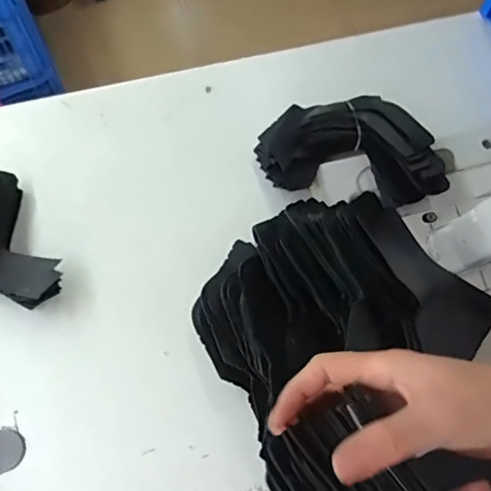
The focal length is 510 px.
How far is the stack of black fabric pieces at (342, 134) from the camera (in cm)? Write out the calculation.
Edges: (254, 149), (448, 180)
Physical span ≈ 22.7 cm
Span in the image = √((448 - 254)² + (180 - 149)²) = 196 px
Depth = focal length × physical span / span in the image = 510 × 22.7 / 196 = 59.1 cm
